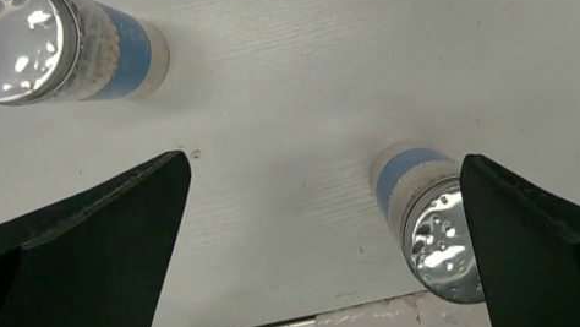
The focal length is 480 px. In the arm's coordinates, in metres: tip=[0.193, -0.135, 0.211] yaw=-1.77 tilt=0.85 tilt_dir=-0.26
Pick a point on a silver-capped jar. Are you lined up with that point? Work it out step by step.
Silver-capped jar: pixel (36, 43)
Where the gripper would land if lowered vertically: (316, 118)
Gap right in the image ≈ -0.118 m
Gap up in the image ≈ 0.040 m
Image right, in the arm's axes = (cos(yaw), sin(yaw)) = (cos(-1.77), sin(-1.77)) = (-0.198, -0.980)
Image up, in the arm's axes = (-sin(yaw), cos(yaw)) = (0.980, -0.198)
Move = gap right · image right + gap up · image up = -0.118 · (-0.198, -0.980) + 0.040 · (0.980, -0.198) = (0.063, 0.108) m
Target = tip + move = (0.193, -0.135) + (0.063, 0.108) = (0.256, -0.027) m
Distance to move = √(0.063² + 0.108²) = 0.125 m
Lined up (within 0.02 m)? 0.125 ≥ 0.02, so no
